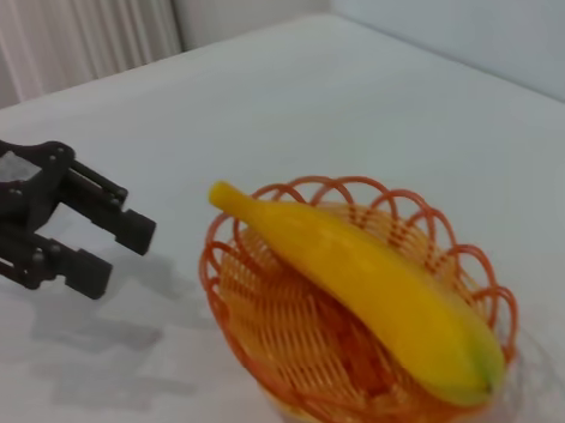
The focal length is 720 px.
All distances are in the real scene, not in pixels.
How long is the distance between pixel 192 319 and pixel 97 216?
0.241ft

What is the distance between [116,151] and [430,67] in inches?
10.75

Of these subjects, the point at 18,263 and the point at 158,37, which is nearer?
the point at 18,263

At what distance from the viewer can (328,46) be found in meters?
0.707

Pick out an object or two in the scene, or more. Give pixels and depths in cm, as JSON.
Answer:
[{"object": "basket", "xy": [269, 315], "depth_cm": 36.0}]

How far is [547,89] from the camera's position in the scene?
550 millimetres

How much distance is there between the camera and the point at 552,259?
385 mm

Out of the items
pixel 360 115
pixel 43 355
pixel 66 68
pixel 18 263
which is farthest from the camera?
pixel 66 68

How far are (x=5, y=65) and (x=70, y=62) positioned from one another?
0.338 ft

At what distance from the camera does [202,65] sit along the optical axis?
71.3cm

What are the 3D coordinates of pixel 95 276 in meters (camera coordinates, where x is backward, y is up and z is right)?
(-0.326, -0.029, -0.084)

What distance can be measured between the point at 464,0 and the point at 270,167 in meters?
0.227

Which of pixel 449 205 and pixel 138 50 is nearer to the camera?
pixel 449 205

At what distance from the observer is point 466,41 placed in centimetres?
61.4

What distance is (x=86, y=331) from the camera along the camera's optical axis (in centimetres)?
38.9

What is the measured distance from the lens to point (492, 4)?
569 mm

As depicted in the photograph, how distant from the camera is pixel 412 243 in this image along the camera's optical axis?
0.369m

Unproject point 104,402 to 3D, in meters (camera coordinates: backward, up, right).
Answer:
(-0.343, -0.090, -0.083)
